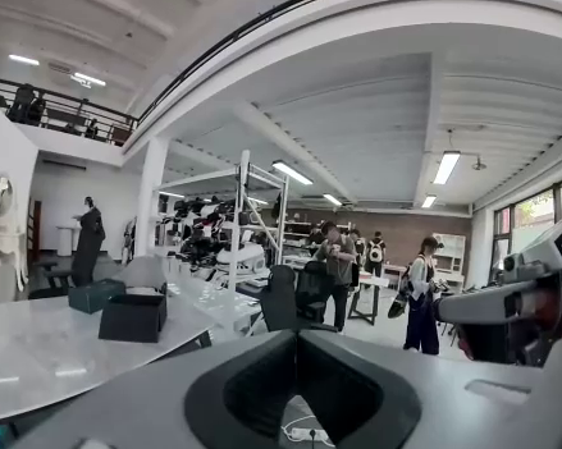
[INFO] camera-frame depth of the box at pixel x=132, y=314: 0.5 m
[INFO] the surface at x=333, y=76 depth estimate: 1.6 m
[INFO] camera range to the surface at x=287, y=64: 1.3 m
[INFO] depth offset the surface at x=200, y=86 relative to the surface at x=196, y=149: -1.8 m
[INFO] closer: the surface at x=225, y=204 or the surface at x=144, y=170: the surface at x=225, y=204
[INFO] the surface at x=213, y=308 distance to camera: 1.8 m
